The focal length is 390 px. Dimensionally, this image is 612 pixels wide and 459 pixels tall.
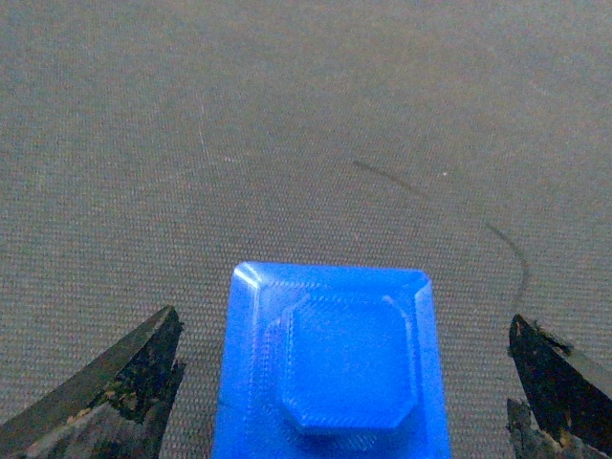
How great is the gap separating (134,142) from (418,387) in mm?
166

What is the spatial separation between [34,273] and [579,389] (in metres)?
0.17

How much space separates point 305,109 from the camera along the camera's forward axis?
0.655 feet

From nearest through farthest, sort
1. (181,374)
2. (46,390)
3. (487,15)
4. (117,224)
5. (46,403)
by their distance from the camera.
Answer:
(46,403)
(181,374)
(46,390)
(117,224)
(487,15)

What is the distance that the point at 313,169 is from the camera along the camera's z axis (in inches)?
7.11

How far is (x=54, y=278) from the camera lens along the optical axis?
146 mm

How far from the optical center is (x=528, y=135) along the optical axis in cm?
21.0

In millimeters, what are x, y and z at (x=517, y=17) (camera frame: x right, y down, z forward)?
(143, -157, 271)

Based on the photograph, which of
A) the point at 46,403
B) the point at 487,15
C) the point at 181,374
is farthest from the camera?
the point at 487,15

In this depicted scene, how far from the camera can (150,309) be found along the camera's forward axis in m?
0.14

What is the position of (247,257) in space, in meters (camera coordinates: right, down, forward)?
(-0.027, 0.007, 0.156)

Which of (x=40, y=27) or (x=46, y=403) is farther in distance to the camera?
(x=40, y=27)

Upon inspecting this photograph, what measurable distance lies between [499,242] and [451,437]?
0.279ft

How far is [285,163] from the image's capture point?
0.18m

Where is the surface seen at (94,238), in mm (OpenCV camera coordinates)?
(-89, 0, 156)

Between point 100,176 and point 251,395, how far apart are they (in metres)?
0.14

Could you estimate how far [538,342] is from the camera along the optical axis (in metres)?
0.09

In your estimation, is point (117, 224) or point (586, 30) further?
point (586, 30)

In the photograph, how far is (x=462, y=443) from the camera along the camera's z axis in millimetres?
133

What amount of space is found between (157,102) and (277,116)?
60 millimetres

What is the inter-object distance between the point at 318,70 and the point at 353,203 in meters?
0.09

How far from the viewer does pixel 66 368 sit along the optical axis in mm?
132

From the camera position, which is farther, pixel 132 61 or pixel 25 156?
pixel 132 61
